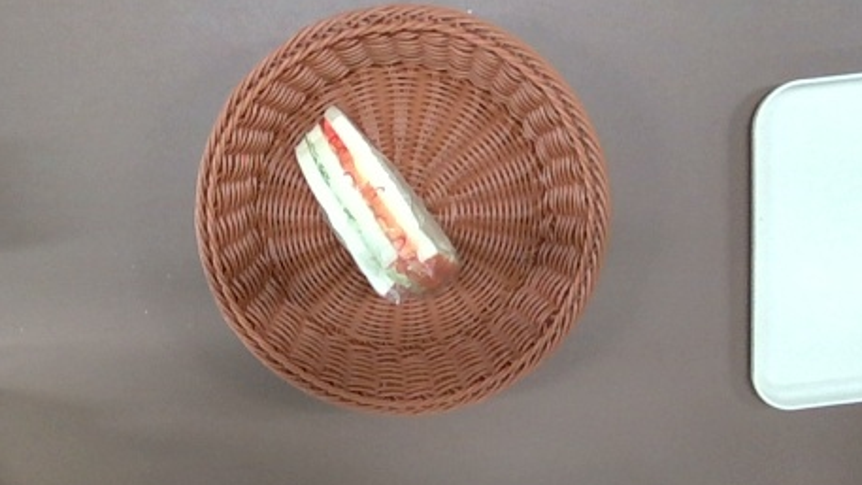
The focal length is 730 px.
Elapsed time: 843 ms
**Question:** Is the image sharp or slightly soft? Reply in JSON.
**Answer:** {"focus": "slightly soft"}

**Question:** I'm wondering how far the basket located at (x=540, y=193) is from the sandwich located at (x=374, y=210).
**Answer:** 0.151 meters

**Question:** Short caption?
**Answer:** Wrapped sandwich in a wicker basket

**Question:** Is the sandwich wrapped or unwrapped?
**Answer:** It is wrapped in clear plastic.

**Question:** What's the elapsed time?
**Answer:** 843 ms

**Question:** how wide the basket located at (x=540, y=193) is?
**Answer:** 0.292 meters

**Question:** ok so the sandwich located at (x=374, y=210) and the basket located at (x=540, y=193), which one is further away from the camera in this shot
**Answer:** the basket

